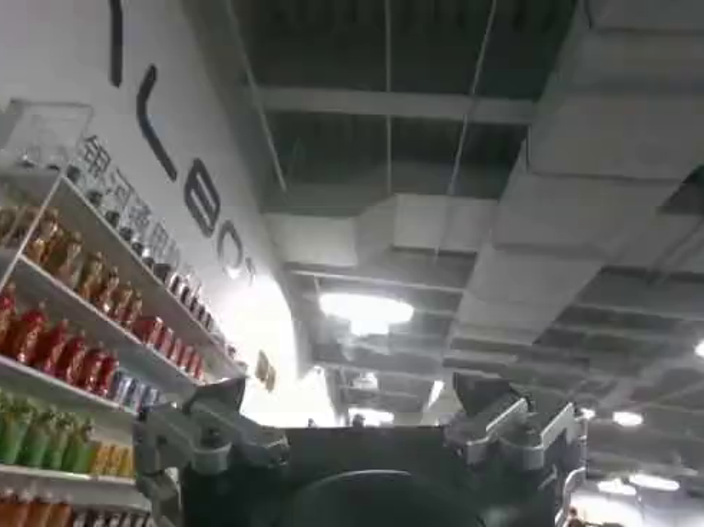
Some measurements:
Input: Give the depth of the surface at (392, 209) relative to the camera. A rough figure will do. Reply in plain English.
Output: I'd say 18 ft.
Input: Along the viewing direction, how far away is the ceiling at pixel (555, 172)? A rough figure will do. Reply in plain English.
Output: That's 12 ft.
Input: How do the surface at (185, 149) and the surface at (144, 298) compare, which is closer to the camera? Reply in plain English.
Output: The surface at (144, 298).
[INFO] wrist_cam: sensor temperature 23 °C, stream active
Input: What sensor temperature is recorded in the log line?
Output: 23 °C
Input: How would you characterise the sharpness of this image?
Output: Somewhat soft and blurry
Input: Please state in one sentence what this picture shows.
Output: The picture shows an upward view of a shop interior, with shelves of bottled or canned goods on the left, an overhead ceiling with ducts and lights, and a dark gripper at the bottom.
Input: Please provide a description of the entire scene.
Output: The camera is tilted upward inside what appears to be a store, where shelves on the left hold rows of colourful containers beneath a white wall bearing large dark letters. Beams, a large duct and several bright lights are visible on the ceiling. A dark gripper with metallic linkages occupies the lower part of the view.
